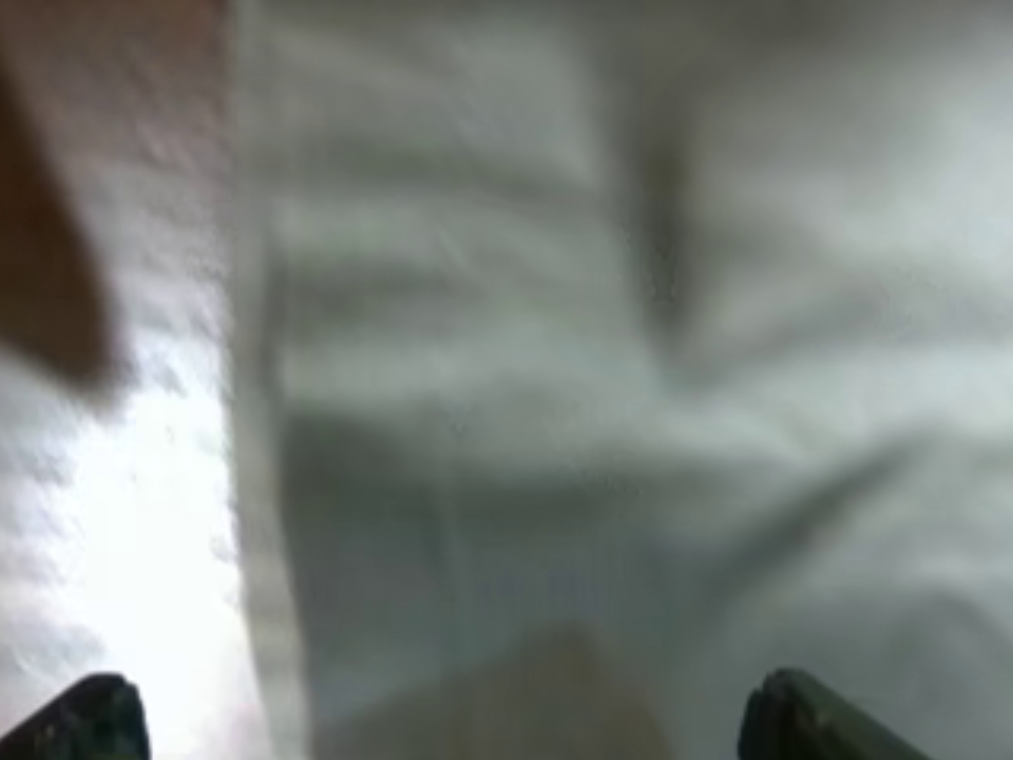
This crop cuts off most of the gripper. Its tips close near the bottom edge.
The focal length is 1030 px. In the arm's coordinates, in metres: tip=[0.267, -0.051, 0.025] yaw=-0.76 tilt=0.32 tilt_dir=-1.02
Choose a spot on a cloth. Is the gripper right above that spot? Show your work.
Cloth: at (853, 134)
Going straight down, the gripper lands at: (348, 486)
Offset right in the image ≈ 0.062 m
Offset up in the image ≈ 0.039 m
Image right, in the arm's axes = (cos(yaw), sin(yaw)) = (cos(-0.76), sin(-0.76)) = (0.725, -0.689)
Image up, in the arm's axes = (-sin(yaw), cos(yaw)) = (0.689, 0.725)
Move = offset right × image right + offset up × image up = 0.062 × (0.725, -0.689) + 0.039 × (0.689, 0.725) = (0.072, -0.014) m
New position = tip + move = (0.267, -0.051) + (0.072, -0.014) = (0.339, -0.065) m
Distance to move = √(0.072² + (-0.014)²) = 0.073 m
Lined up (within 0.02 m)? 0.073 ≥ 0.02, so no
